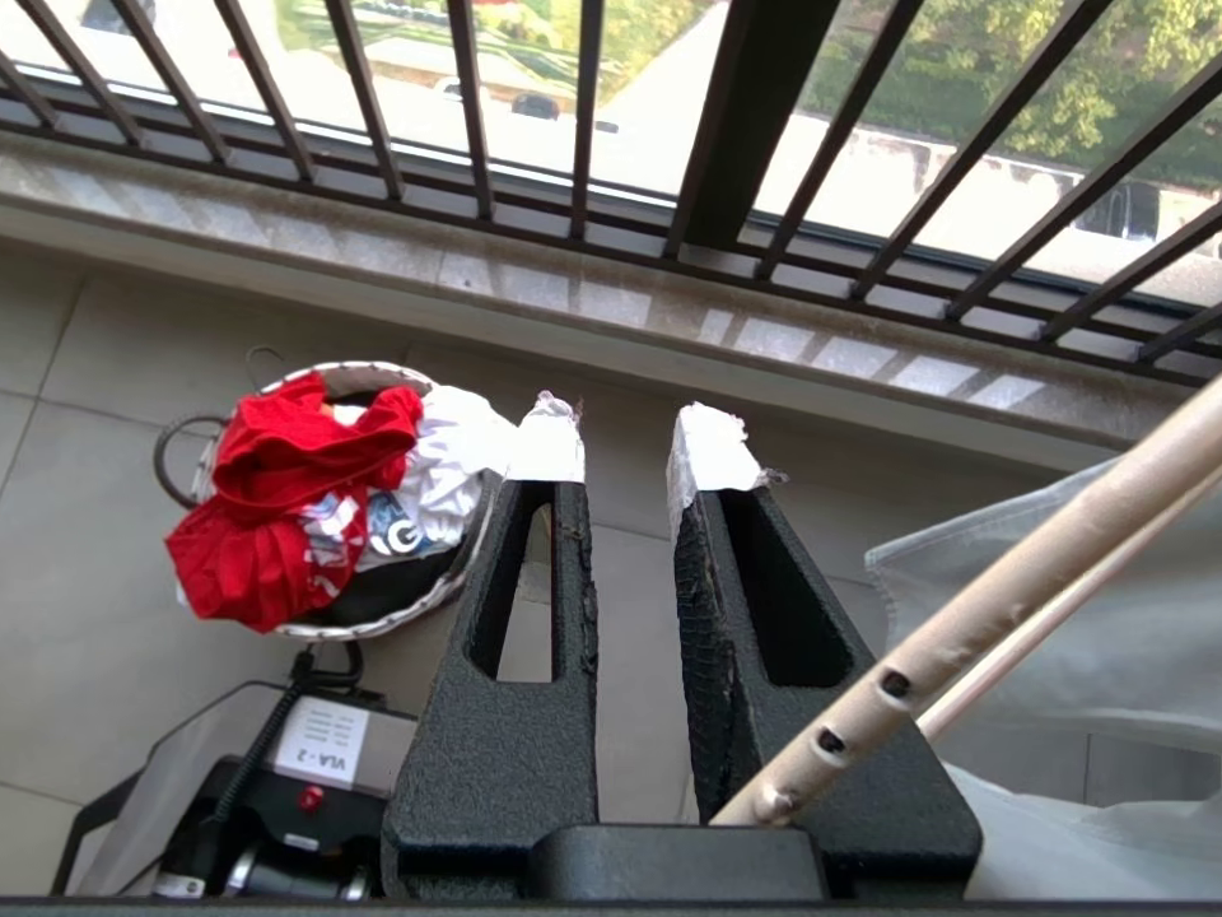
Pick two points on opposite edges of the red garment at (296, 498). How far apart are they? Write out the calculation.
True span ≈ 19.2 cm
Opposite edges: (218, 456), (364, 535)
Apparent span = √((364 - 218)² + (535 - 456)²) = 166 px
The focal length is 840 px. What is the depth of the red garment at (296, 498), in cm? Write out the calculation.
Depth = focal length × true span / apparent span = 840 × 19.2 / 166 = 97.2 cm
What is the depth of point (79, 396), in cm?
143.7
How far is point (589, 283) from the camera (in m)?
1.17
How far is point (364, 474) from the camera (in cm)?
101.0
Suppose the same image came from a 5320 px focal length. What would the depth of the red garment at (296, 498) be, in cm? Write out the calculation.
Depth = focal length × true span / apparent span = 5320 × 19.2 / 166 = 615.3 cm
